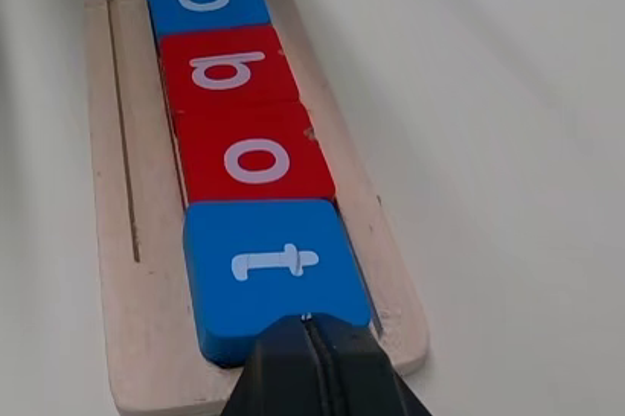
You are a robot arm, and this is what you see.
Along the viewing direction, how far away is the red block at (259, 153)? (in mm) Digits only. 136
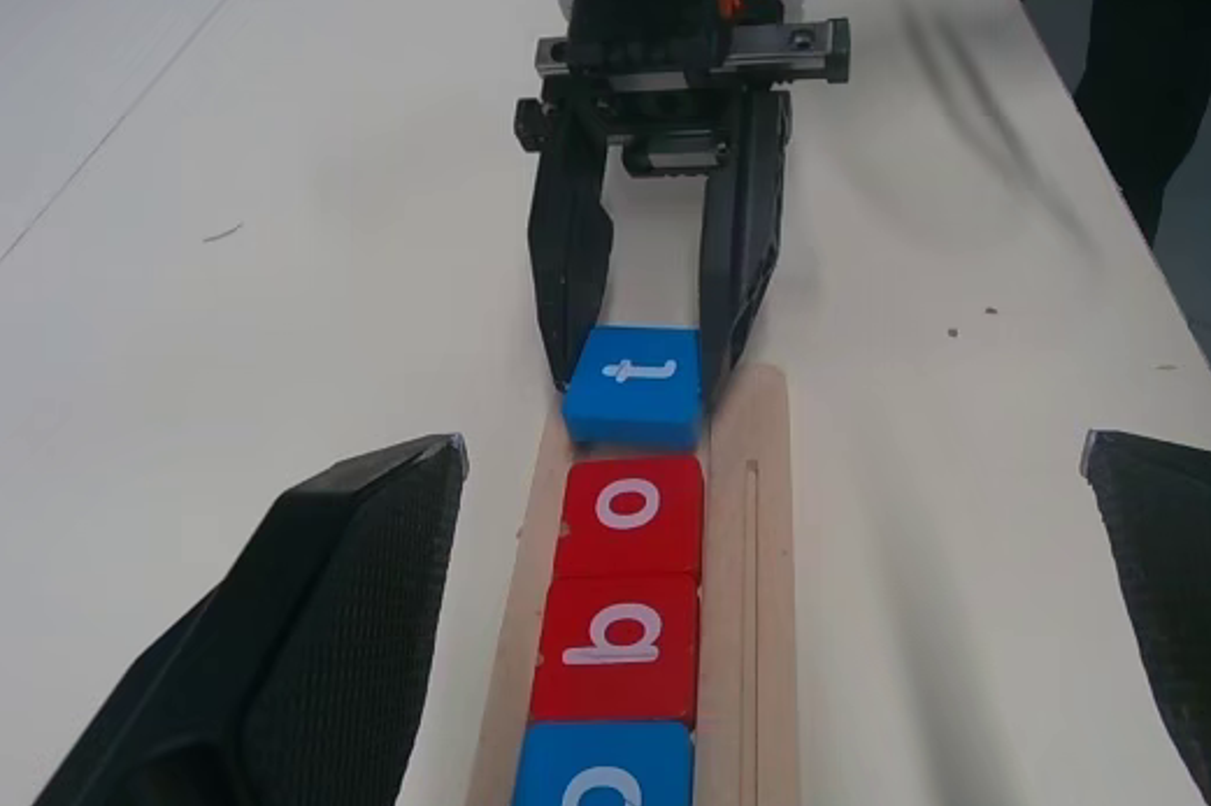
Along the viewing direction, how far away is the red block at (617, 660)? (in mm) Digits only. 169
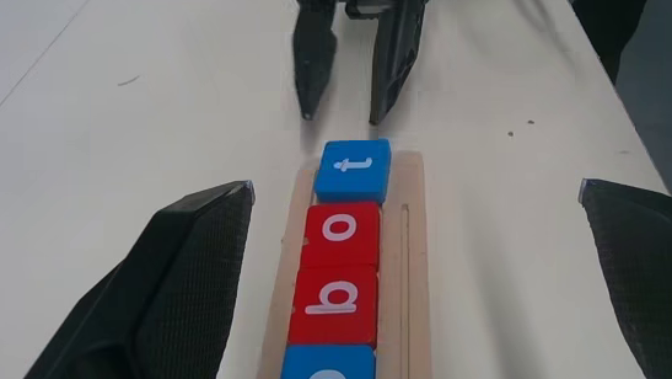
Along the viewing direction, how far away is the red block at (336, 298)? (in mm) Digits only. 158
